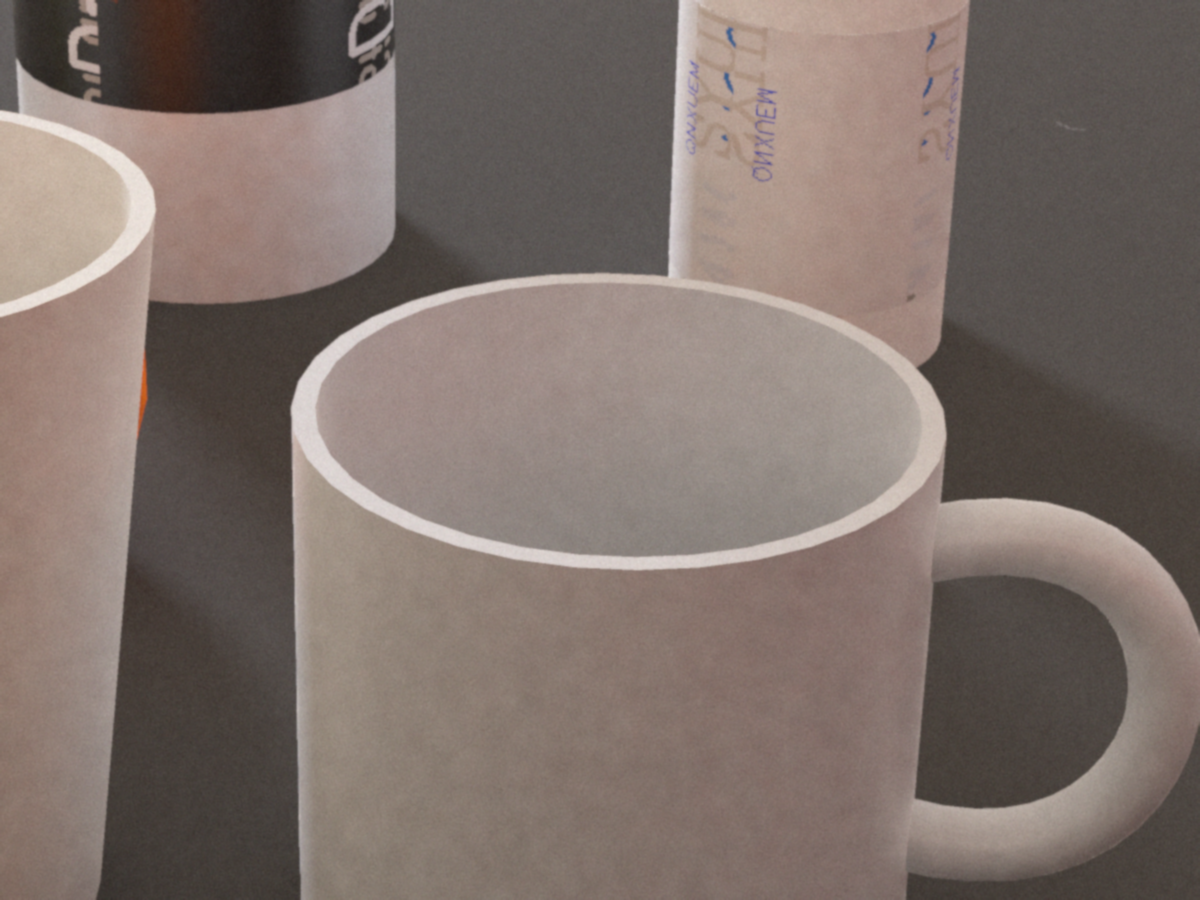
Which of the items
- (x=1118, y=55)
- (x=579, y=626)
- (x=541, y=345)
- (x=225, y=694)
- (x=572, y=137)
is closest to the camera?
(x=579, y=626)

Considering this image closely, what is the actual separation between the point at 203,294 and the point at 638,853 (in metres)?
0.26

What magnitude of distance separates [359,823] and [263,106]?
23.6 centimetres

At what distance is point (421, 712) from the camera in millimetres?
393

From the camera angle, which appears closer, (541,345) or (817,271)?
(541,345)

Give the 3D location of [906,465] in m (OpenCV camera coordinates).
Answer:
(0.041, 0.002, 0.424)

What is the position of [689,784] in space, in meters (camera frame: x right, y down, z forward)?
(0.011, 0.041, 0.390)

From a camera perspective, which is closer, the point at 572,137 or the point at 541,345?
the point at 541,345

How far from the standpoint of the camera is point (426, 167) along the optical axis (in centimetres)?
69.5

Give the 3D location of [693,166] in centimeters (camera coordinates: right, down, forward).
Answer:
(1.8, -5.3, 59.8)

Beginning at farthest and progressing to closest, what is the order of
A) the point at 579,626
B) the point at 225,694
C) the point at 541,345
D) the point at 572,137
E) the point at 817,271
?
the point at 572,137
the point at 817,271
the point at 225,694
the point at 541,345
the point at 579,626

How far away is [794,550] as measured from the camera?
380 millimetres

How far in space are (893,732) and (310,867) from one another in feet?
0.27

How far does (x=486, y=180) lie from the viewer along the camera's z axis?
0.69 meters

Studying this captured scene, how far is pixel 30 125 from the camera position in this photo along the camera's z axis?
0.43 meters

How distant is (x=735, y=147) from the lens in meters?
0.59

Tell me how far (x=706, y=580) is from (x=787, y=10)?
0.22 m

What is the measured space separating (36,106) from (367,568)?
26.5cm

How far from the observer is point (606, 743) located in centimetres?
38.6

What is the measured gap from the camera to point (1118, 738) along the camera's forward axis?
424 millimetres

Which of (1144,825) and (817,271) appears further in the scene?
(817,271)

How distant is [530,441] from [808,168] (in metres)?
0.14

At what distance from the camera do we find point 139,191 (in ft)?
1.36
